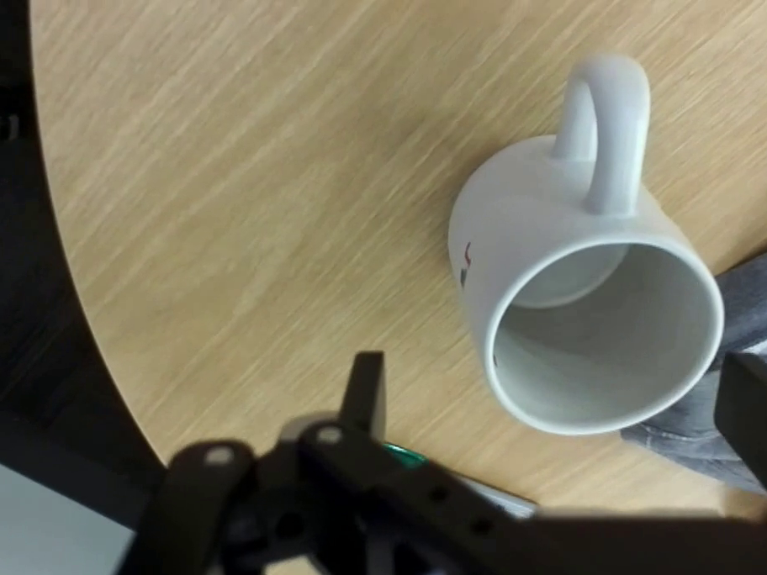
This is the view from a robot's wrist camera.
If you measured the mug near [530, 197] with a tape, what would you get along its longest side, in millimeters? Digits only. 131
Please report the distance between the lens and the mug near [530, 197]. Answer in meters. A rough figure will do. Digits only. 0.23
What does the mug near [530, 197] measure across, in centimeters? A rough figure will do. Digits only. 8
